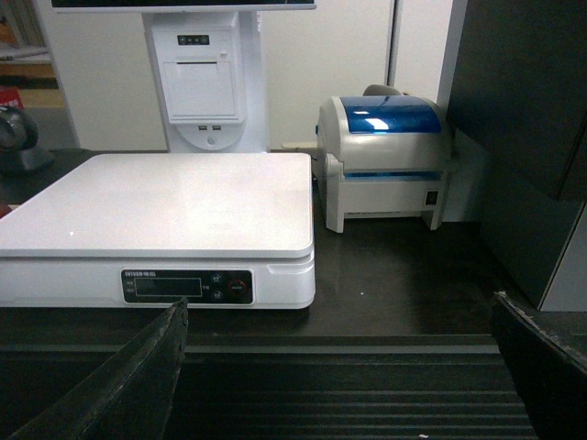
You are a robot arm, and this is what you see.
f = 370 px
1. fingertips to the blue-topped label printer at (383,146), forward component along the approach axis only, in meters? Roughly is fine. Format: JSON
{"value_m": 0.41}
2. How far to the left or right of where the gripper is pointing is the blue-topped label printer at (383,146), in meters? Roughly is fine. Format: JSON Count right as positive.
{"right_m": 0.10}
3. Looking down from my wrist, is the scale at (235,258) off to my left? Format: JSON
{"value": true}
4. How far forward along the approach axis does the scale at (235,258) sit relative to the gripper's fingertips, in meters? Roughly is fine. Format: JSON
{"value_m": 0.23}
